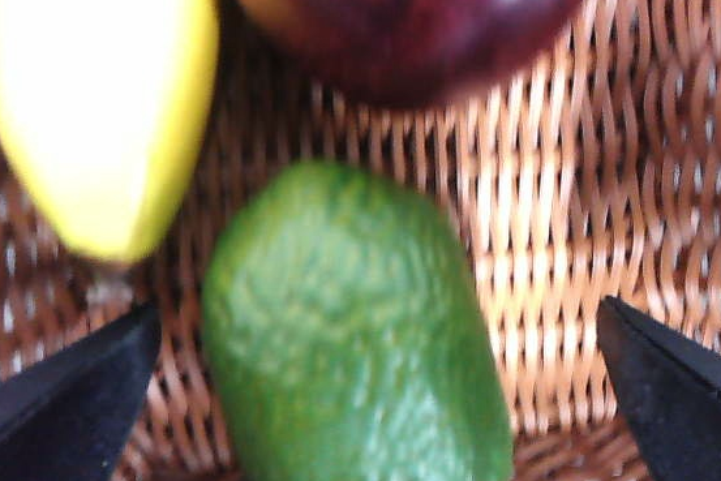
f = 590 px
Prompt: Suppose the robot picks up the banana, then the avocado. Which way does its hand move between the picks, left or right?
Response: right

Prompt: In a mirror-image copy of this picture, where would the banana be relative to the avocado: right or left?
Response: right

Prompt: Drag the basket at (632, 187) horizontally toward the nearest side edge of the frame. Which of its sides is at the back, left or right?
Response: left

